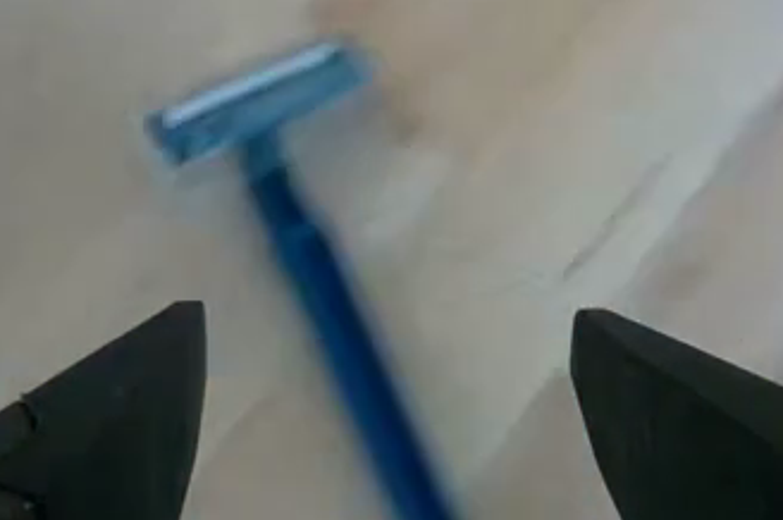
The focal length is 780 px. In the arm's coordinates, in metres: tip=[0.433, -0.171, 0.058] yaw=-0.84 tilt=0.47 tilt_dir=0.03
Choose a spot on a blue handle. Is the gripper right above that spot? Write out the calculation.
Blue handle: at (306, 254)
Going straight down, the gripper lands at: (325, 311)
Error right in the image ≈ -0.004 m
Error up in the image ≈ 0.010 m
Image right, in the arm's axes = (cos(yaw), sin(yaw)) = (cos(-0.84), sin(-0.84)) = (0.667, -0.745)
Image up, in the arm's axes = (-sin(yaw), cos(yaw)) = (0.745, 0.667)
Move = error right · image right + error up · image up = -0.004 · (0.667, -0.745) + 0.010 · (0.745, 0.667) = (0.005, 0.010) m
Goal = tip + move = (0.433, -0.171) + (0.005, 0.010) = (0.438, -0.161) m
Length of the move = √(0.005² + 0.010²) = 0.011 m
Lined up (within 0.02 m)? 0.011 < 0.02, so yes
